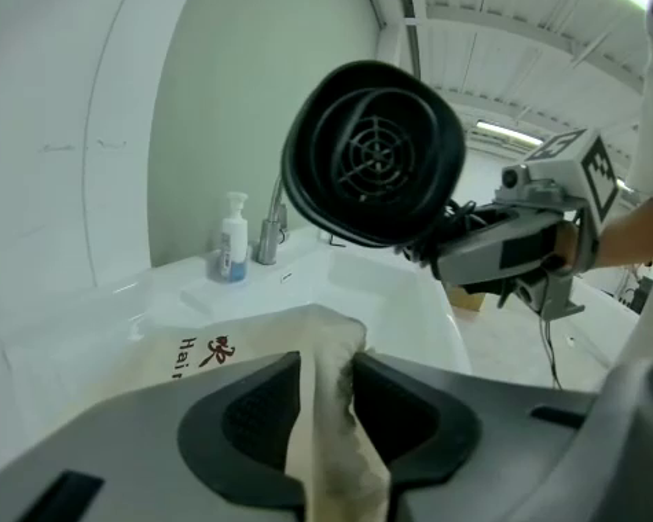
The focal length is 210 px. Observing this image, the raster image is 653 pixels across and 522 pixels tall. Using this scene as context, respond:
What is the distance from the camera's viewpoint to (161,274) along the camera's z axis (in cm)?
30.7

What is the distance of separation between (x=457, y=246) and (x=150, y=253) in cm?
57.0

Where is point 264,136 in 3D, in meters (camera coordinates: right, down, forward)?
(-0.215, -0.425, 0.628)

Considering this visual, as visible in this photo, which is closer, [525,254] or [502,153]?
[525,254]

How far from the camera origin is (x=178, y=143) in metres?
0.382

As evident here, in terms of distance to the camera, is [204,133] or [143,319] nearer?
[143,319]

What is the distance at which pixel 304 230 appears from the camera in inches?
31.21

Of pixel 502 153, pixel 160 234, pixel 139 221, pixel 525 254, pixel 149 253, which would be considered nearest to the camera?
pixel 525 254

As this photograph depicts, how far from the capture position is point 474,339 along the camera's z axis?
177.8 centimetres

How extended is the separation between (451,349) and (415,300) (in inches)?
9.78

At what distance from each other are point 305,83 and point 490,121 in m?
3.893

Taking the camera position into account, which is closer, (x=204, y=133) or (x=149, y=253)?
(x=149, y=253)

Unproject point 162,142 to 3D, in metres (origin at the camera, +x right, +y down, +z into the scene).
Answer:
(-0.363, -0.257, 0.349)

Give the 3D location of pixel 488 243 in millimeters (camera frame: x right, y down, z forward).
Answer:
(100, -10, 108)

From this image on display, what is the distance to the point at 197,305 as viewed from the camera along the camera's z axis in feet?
1.045

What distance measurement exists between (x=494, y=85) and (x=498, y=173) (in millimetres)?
2073

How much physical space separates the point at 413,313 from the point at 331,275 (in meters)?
0.357

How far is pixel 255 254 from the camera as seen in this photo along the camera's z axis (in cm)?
51.1

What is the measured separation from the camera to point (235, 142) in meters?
0.532

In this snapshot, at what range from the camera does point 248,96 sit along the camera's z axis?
0.501m

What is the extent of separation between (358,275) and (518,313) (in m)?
2.905

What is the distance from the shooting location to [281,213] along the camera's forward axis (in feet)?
1.715

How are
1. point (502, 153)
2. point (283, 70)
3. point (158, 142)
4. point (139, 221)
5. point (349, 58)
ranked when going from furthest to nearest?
point (502, 153) > point (349, 58) > point (283, 70) > point (158, 142) > point (139, 221)
